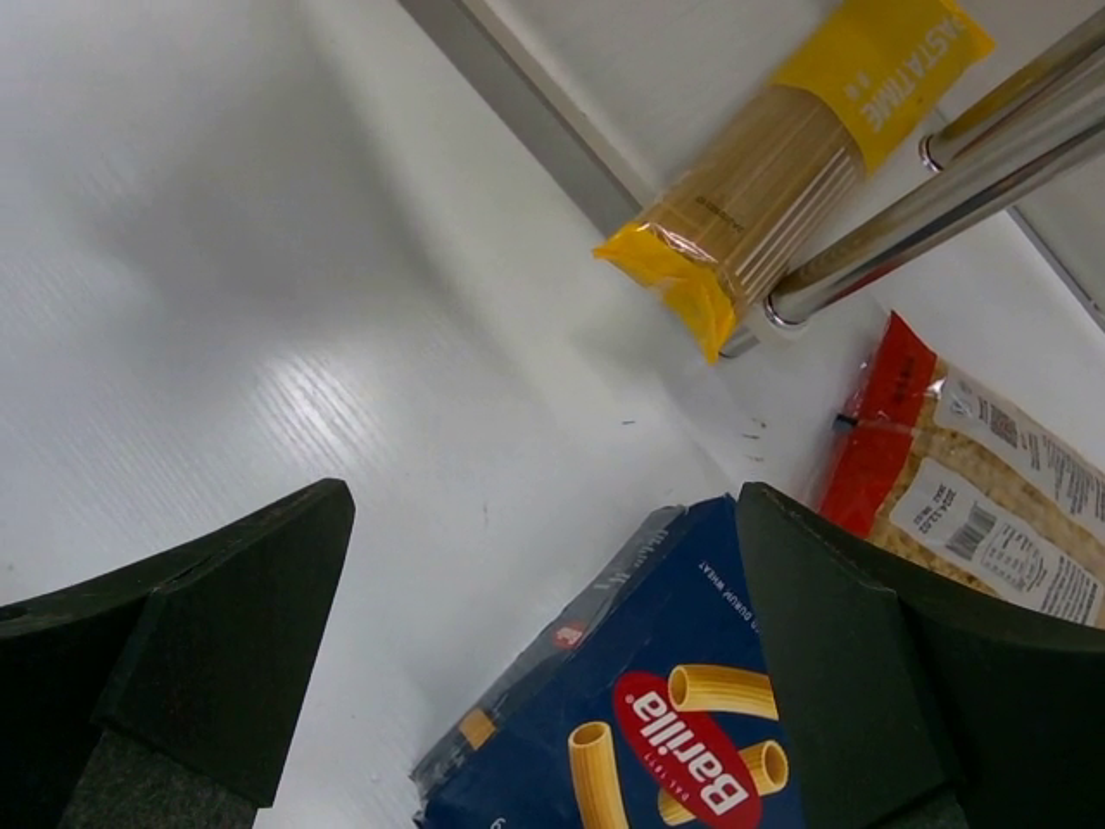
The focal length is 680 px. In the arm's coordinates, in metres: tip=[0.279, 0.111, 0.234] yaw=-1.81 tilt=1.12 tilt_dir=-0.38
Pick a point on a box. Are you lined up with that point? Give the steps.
Box: at (691, 726)
Going straight down, the gripper lands at: (447, 537)
Gap right in the image: about 0.105 m
Gap up in the image: about -0.085 m
Image right, in the arm's axes = (cos(yaw), sin(yaw)) = (cos(-1.81), sin(-1.81)) = (-0.237, -0.972)
Image up, in the arm's axes = (-sin(yaw), cos(yaw)) = (0.972, -0.237)
Move = gap right * image right + gap up * image up = 0.105 * (-0.237, -0.972) + (-0.085) * (0.972, -0.237) = (-0.108, -0.082) m
New position = tip + move = (0.279, 0.111) + (-0.108, -0.082) = (0.171, 0.029) m
Length of the move = sqrt((-0.108)^2 + (-0.082)^2) = 0.136 m
Lined up (within 0.02 m)? 0.136 >= 0.02, so no
